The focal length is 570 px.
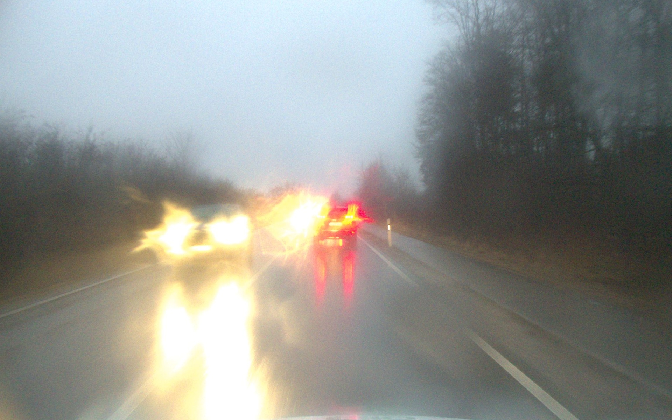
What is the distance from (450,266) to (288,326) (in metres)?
10.3

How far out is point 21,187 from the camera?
58.7ft

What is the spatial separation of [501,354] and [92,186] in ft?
94.7

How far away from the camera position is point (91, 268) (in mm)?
21370

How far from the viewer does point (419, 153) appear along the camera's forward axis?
36196 millimetres

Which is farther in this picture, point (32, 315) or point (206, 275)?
point (206, 275)

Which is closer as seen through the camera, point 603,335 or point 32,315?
point 603,335

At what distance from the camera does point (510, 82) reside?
63.2 feet

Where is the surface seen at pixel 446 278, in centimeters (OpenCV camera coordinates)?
(251, 162, 1346)

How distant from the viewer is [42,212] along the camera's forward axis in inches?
710

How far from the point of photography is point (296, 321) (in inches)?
294

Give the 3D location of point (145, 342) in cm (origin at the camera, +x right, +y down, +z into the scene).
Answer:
(-225, 149, 650)

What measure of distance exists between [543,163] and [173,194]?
2312 centimetres

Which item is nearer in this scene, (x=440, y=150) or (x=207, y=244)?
(x=207, y=244)

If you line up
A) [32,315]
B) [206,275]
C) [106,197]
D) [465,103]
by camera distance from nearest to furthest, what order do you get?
1. [32,315]
2. [206,275]
3. [465,103]
4. [106,197]

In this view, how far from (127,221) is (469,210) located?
30114mm

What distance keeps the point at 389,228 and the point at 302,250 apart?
3.75 metres

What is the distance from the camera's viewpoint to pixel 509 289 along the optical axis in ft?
39.1

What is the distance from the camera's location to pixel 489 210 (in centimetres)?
4424

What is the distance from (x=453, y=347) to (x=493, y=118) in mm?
17665

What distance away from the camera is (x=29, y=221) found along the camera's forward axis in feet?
55.4

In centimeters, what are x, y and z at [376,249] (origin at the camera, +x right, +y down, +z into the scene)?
(129, 151, 2096)

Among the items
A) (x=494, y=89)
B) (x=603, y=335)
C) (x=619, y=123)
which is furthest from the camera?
(x=494, y=89)
